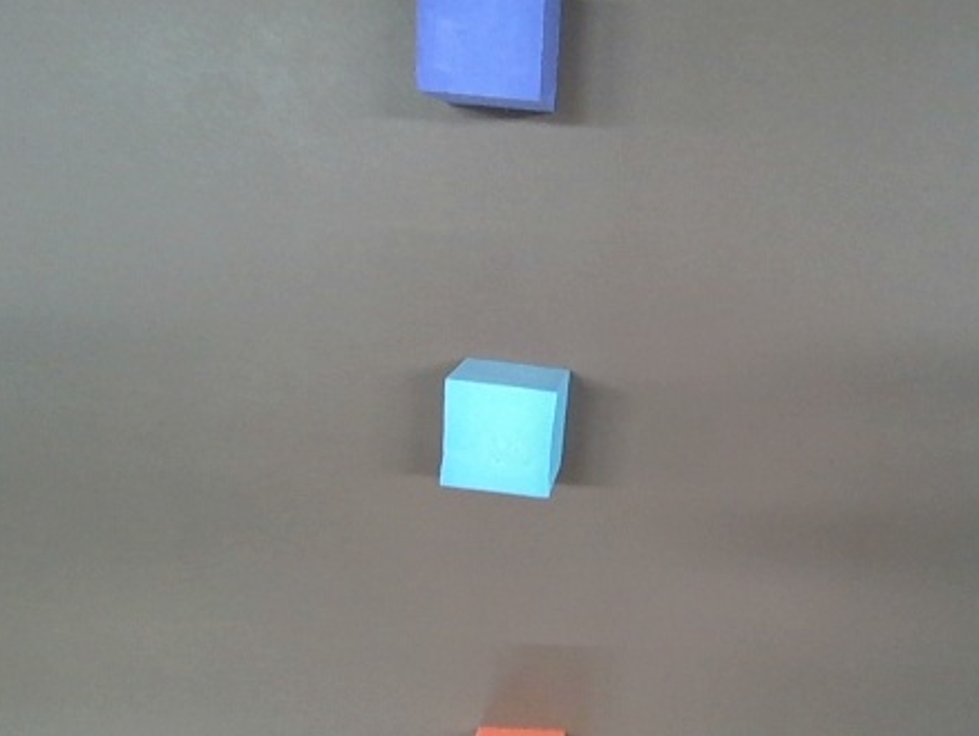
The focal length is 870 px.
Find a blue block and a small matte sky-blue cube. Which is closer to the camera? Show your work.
Blue block: pixel (488, 5), depth ≈ 39.6 cm
Small matte sky-blue cube: pixel (501, 446), depth ≈ 46.7 cm
Comparison: 39.6 < 46.7
Answer: blue block
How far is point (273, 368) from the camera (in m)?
0.522
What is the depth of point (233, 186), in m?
0.487
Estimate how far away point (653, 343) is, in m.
0.504
